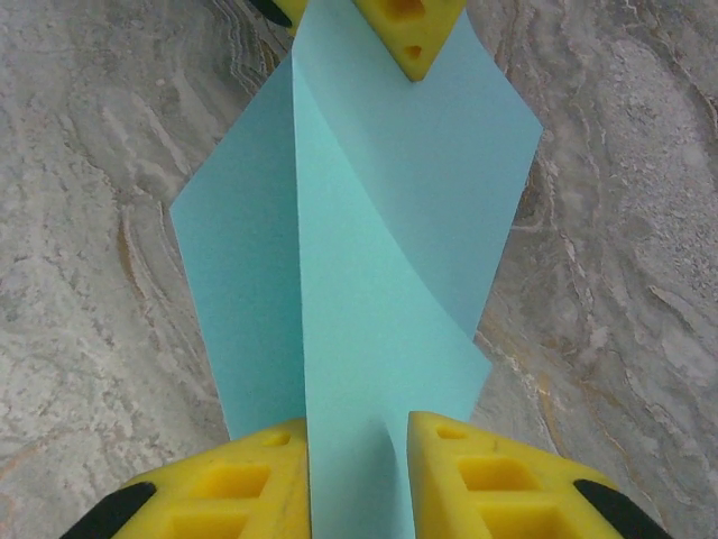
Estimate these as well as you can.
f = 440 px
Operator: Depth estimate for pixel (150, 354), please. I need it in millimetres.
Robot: 114 millimetres
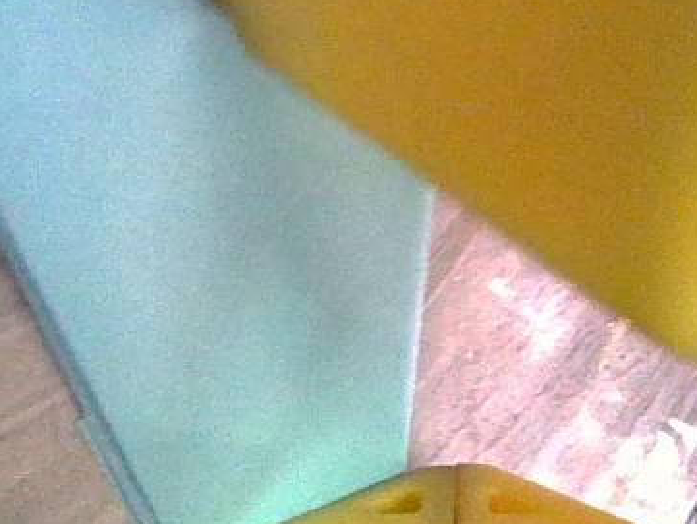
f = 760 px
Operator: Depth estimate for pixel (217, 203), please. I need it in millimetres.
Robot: 61 millimetres
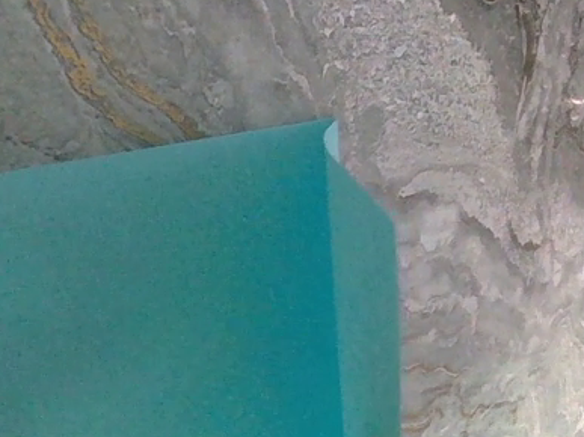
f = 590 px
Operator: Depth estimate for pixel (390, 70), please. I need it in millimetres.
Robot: 161 millimetres
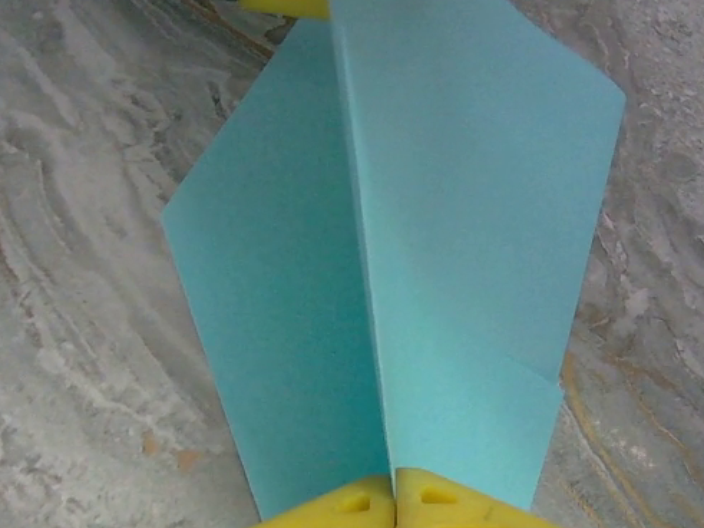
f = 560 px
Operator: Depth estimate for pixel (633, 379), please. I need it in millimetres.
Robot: 130 millimetres
